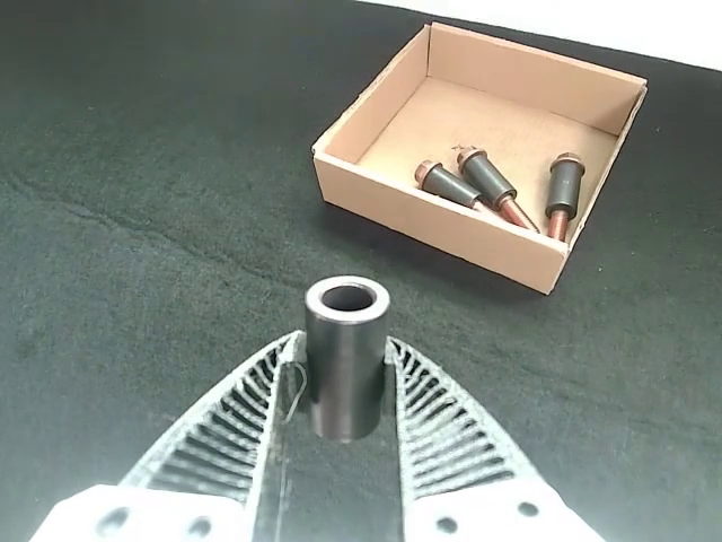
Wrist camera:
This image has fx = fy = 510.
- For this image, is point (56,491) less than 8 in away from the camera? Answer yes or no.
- no
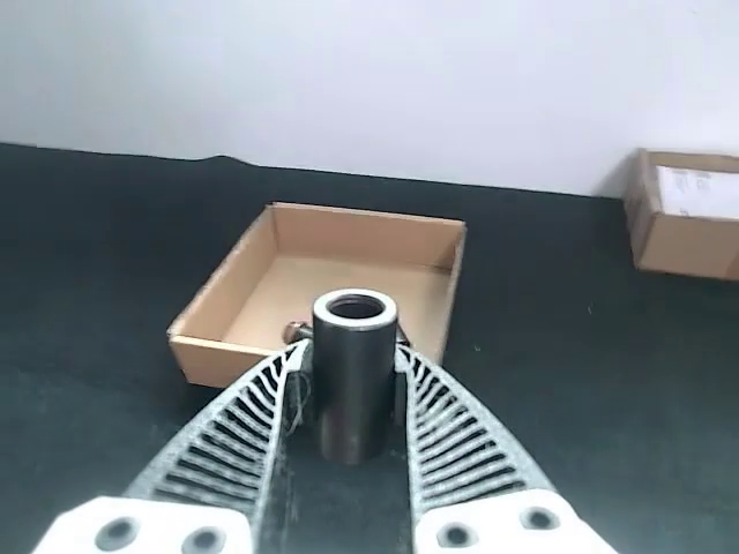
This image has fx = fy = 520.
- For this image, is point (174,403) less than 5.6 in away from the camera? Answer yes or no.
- no
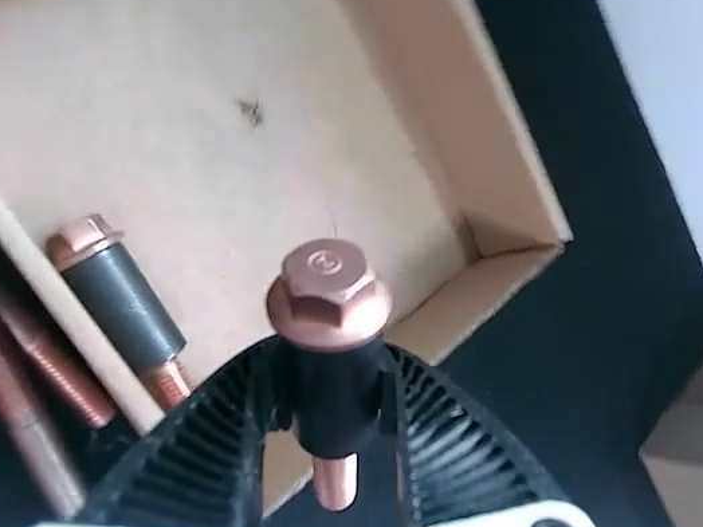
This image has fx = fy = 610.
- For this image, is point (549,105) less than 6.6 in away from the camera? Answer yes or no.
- no
